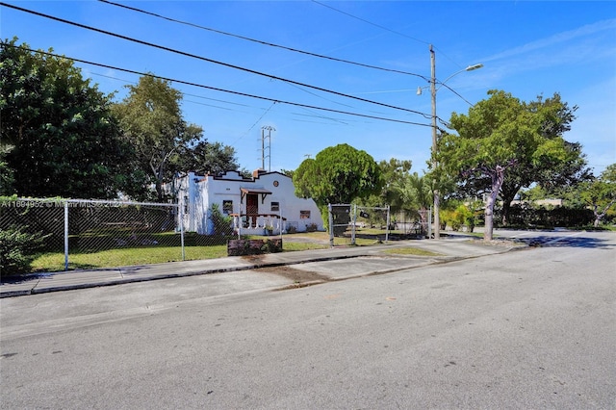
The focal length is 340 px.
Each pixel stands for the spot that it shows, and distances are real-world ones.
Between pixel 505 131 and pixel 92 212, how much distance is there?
67.4 feet

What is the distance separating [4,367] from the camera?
3.70 m

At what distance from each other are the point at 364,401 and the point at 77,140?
57.1ft

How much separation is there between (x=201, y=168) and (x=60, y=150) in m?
22.4

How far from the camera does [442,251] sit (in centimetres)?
1447

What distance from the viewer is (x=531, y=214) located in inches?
1505

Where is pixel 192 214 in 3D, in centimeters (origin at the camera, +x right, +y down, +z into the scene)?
(-851, 68, 2511)

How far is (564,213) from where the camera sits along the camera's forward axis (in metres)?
37.3

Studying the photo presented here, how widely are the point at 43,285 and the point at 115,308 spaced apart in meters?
2.75

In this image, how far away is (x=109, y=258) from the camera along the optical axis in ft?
37.8

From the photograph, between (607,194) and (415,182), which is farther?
(607,194)

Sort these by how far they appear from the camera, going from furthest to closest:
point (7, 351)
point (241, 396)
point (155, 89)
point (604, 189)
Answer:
1. point (604, 189)
2. point (155, 89)
3. point (7, 351)
4. point (241, 396)

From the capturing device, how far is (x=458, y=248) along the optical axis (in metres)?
15.7

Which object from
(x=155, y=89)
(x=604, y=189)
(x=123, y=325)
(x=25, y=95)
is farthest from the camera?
(x=604, y=189)

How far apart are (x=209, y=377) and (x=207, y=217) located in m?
20.4

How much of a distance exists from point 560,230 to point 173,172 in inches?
1461

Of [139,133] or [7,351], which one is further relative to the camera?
[139,133]

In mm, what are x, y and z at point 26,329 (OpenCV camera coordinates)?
(-4186, 1853, 5047)

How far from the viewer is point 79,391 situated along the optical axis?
10.3 ft

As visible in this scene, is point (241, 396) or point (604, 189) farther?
point (604, 189)

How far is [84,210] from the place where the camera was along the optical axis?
16.9 metres

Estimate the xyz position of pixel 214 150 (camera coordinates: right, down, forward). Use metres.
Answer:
(-10.90, -6.32, 39.44)

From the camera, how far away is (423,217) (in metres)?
22.9
